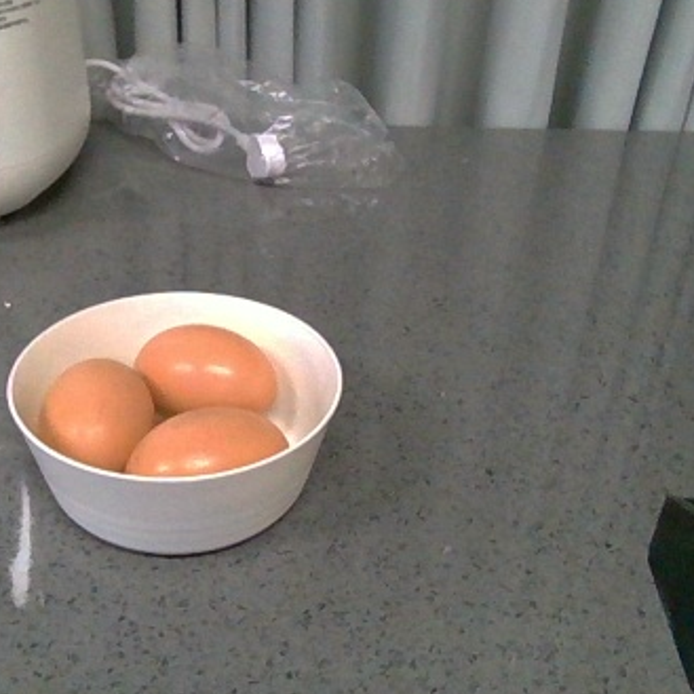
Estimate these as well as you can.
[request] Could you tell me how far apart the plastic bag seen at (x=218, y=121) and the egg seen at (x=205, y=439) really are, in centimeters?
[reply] 40.4 cm
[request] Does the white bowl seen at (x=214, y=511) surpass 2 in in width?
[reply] Yes
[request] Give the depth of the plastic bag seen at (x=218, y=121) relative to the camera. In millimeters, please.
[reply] 629 mm
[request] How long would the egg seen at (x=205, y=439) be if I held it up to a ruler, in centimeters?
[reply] 4.9 cm
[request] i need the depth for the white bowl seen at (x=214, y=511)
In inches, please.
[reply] 10.6 in
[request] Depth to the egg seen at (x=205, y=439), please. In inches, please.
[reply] 10.8 in
